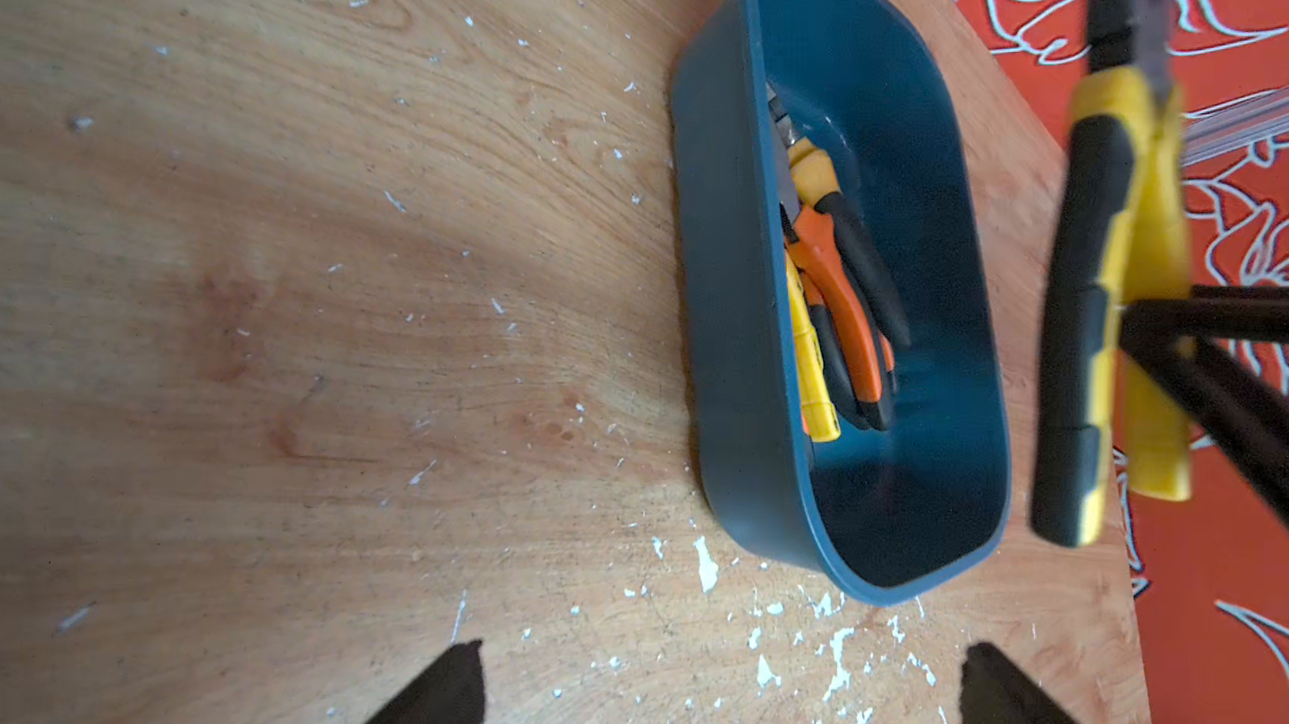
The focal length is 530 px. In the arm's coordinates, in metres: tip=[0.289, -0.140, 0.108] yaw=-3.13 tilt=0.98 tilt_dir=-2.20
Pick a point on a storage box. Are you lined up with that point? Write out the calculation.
Storage box: at (720, 319)
Where the gripper would land if it went straight down: (510, 610)
Offset right in the picture ≈ 0.058 m
Offset up in the picture ≈ 0.093 m
Picture right, in the arm's axes = (cos(yaw), sin(yaw)) = (cos(-3.13), sin(-3.13)) = (-1.000, -0.012)
Picture up, in the arm's axes = (-sin(yaw), cos(yaw)) = (0.012, -1.000)
Move = offset right × picture right + offset up × picture up = 0.058 × (-1.000, -0.012) + 0.093 × (0.012, -1.000) = (-0.057, -0.094) m
New position = tip + move = (0.289, -0.140) + (-0.057, -0.094) = (0.232, -0.234) m
Distance to move = √((-0.057)² + (-0.094)²) = 0.110 m
Lined up (within 0.02 m)? 0.110 ≥ 0.02, so no
